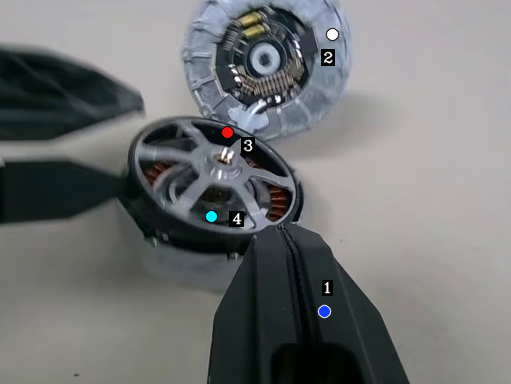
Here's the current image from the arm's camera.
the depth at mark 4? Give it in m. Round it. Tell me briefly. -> About 0.17m from the camera.
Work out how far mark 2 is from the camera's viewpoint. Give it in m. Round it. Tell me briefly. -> Approximately 0.19m.
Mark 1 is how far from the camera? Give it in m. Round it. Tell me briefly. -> Estimated at 0.06m.
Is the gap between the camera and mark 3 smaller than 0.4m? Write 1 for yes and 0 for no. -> 1
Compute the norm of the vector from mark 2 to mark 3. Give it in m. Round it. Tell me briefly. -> Close to 0.08m.
